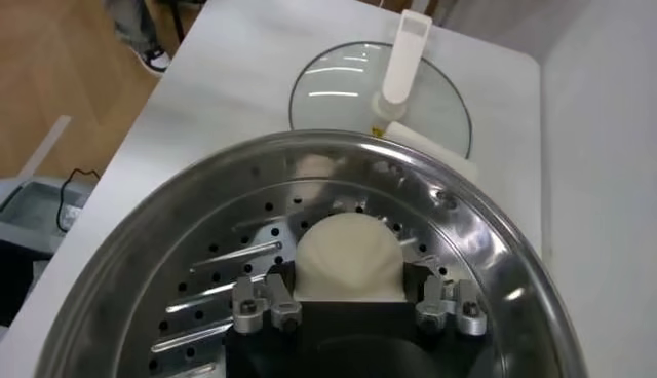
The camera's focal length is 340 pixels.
Guess how far the perforated floor located at [221, 277] is from the lens. Give it in cm. Digits only. -> 25.9
From this vantage point, how far off is the spot at [102, 204] (cm)? Digits only. -> 41.5
Which one is farther, camera-wise: the spot at [258, 111] or the spot at [375, 325]? -> spot at [258, 111]
Is the spot at [435, 352] nearer than 9 centimeters to the camera or not? Reply YES or NO. -> NO.
